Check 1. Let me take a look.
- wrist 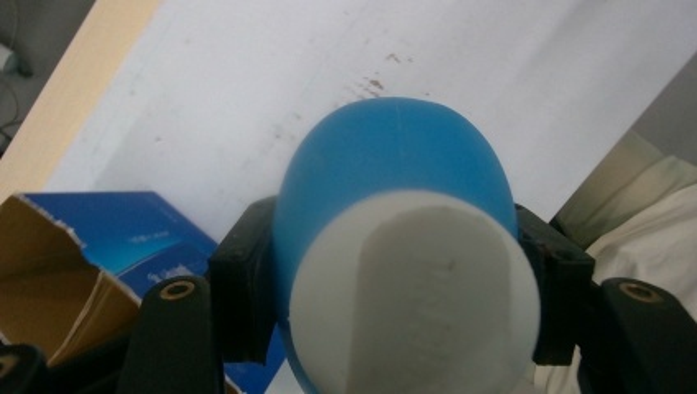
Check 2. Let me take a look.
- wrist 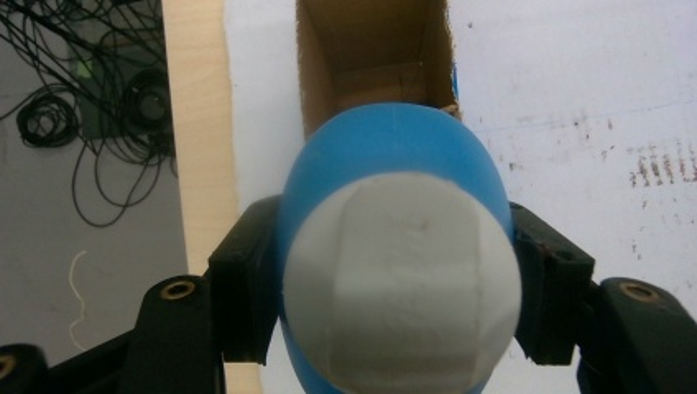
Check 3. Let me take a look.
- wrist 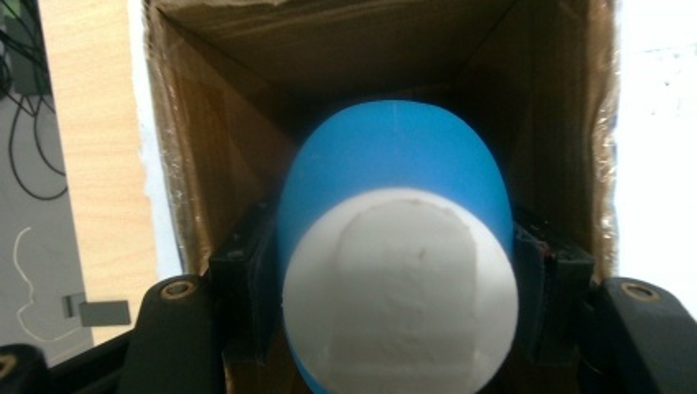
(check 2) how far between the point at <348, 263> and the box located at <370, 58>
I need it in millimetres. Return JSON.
{"answer_mm": 332}
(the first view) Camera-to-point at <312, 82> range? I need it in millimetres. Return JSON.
{"answer_mm": 398}
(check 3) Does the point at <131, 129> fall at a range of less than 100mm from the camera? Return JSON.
{"answer": false}
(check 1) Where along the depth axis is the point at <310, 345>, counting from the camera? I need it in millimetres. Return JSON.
{"answer_mm": 61}
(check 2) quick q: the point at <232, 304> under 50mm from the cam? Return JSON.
{"answer": false}
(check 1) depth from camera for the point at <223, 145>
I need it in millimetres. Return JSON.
{"answer_mm": 415}
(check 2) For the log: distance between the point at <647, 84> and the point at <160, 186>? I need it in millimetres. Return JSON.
{"answer_mm": 1316}
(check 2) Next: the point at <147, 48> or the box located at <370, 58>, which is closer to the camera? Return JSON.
{"answer": "box located at <370, 58>"}
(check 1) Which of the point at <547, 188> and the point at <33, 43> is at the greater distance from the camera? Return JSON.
{"answer": "point at <33, 43>"}
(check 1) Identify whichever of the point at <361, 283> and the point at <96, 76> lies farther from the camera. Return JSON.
{"answer": "point at <96, 76>"}
